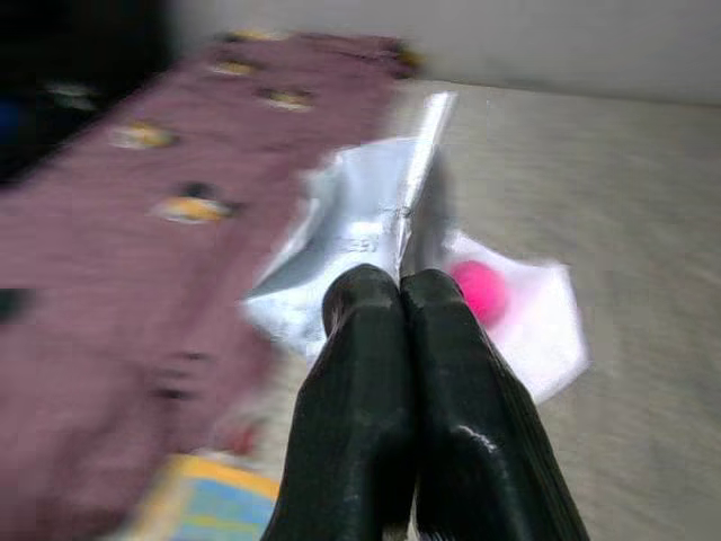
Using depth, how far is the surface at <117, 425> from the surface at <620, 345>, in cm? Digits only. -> 55.5
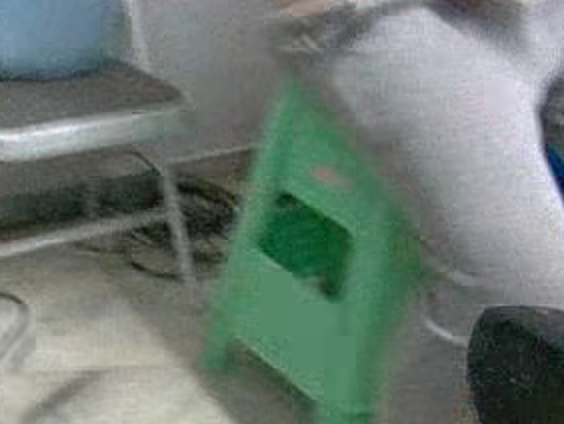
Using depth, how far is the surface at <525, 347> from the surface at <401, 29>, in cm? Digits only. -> 80.3
